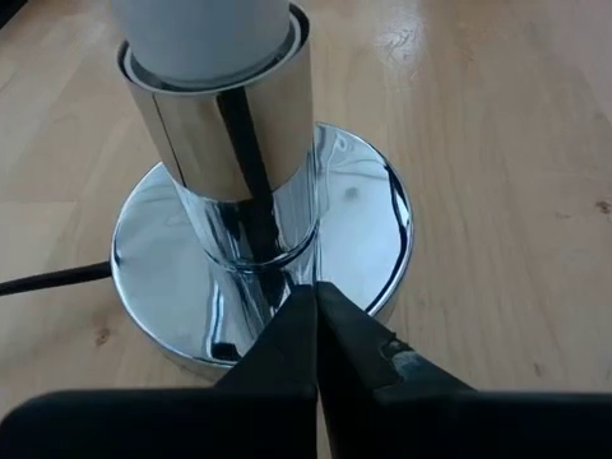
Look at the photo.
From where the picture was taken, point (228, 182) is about 0.086 meters away.
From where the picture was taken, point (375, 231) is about 0.123 meters away.
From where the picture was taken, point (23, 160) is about 0.175 meters away.
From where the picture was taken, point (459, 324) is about 0.121 meters away.
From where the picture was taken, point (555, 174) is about 0.151 meters away.
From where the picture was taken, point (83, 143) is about 0.181 meters away.
